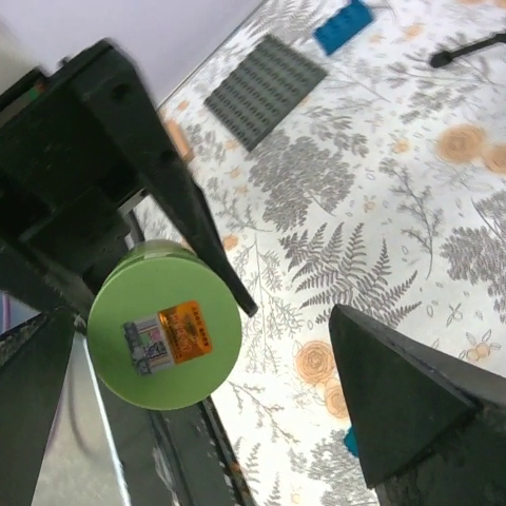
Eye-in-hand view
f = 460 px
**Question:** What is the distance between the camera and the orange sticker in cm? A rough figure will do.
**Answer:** 14 centimeters

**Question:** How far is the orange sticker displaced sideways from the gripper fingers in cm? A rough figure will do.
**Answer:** left: 1 centimeter

